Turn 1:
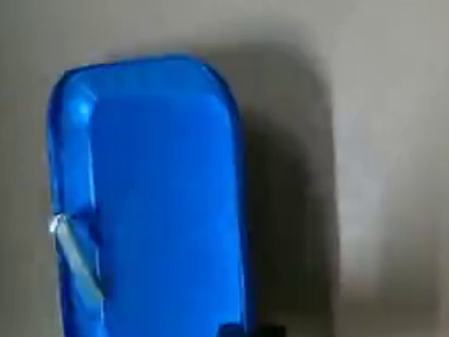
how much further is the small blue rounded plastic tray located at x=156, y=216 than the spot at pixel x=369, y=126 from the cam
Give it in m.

Estimated 0.028 m.

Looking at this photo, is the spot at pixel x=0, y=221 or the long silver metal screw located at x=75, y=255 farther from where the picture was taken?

The spot at pixel x=0, y=221 is more distant.

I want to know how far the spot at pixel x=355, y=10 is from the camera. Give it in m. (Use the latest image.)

About 0.147 m from the camera.

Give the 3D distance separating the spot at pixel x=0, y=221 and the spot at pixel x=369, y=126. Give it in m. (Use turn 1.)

0.153 m

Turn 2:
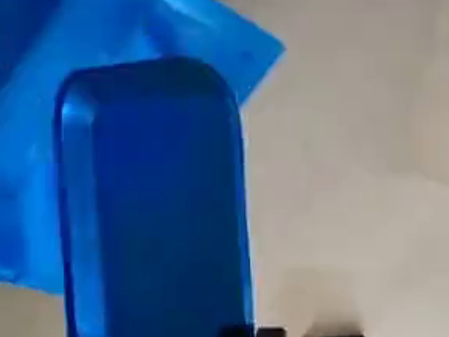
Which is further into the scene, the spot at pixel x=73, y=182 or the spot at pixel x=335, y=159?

The spot at pixel x=335, y=159 is more distant.

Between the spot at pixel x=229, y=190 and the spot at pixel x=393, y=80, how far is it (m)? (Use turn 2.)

I'd say 0.255 m.

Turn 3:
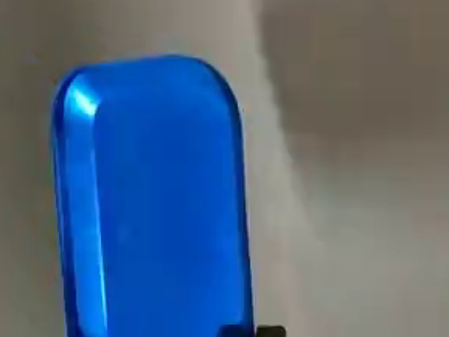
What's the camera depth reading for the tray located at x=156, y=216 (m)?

Roughly 0.177 m.

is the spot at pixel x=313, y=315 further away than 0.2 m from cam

yes

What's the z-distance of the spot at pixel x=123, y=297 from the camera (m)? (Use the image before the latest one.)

Estimated at 0.180 m.

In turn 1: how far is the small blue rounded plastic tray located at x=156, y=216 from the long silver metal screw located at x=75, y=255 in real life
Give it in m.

It's about 0.029 m.

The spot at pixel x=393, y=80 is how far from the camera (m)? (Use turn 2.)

Estimated at 0.385 m.

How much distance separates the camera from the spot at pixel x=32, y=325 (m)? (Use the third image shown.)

Roughly 0.402 m from the viewpoint.

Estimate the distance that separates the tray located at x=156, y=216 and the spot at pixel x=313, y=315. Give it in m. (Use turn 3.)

0.126 m

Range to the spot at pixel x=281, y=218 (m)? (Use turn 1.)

The camera is 0.168 m from the spot at pixel x=281, y=218.

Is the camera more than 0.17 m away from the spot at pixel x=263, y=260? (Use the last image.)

yes

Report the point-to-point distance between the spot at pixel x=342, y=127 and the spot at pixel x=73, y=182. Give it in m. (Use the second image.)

0.246 m or so.

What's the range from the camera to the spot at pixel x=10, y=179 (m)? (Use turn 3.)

0.366 m.

